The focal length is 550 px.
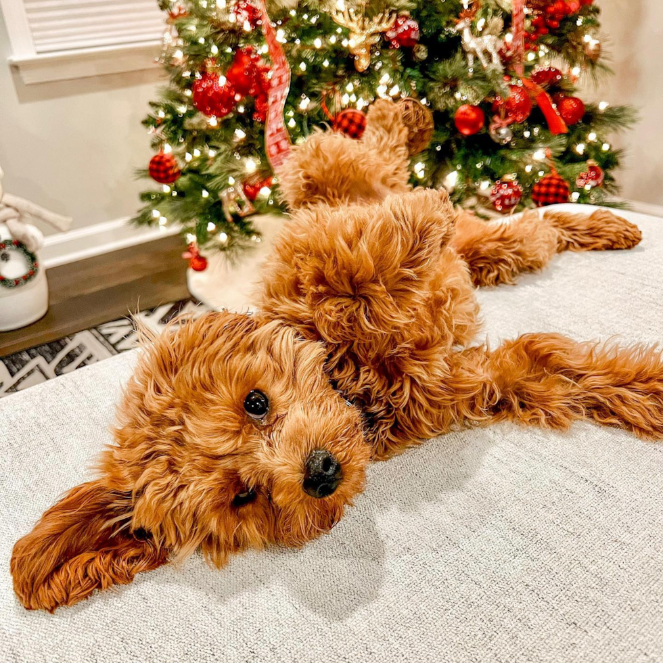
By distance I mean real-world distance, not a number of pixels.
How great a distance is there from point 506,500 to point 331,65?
1.88 m

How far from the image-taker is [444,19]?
6.56 feet

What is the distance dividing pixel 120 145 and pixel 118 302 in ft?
3.33

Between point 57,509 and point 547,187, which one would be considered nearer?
point 57,509

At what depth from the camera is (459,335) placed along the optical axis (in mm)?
1017

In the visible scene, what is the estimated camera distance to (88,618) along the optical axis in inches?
26.3

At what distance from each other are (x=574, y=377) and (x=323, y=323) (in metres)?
0.46

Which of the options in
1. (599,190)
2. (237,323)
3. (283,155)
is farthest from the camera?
(599,190)

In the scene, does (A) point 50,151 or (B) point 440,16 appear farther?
(A) point 50,151

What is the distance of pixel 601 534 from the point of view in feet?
2.35

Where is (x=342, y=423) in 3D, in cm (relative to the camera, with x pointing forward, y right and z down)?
(76, 2, 13)

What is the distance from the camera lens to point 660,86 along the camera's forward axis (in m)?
2.75

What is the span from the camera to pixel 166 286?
2.80 metres

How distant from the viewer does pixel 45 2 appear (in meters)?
2.63

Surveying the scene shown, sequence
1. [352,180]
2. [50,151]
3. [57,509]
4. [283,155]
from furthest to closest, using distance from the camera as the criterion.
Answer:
[50,151]
[283,155]
[352,180]
[57,509]

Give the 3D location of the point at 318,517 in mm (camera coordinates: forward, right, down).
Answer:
(732, -17, 249)

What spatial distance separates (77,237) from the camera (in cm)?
313

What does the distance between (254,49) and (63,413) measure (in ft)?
5.22

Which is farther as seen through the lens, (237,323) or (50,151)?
(50,151)

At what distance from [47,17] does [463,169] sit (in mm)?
2170

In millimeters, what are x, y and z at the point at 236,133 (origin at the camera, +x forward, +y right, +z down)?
(2207, -384, -800)

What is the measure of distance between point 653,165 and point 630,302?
2196 millimetres

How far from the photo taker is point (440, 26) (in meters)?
2.01
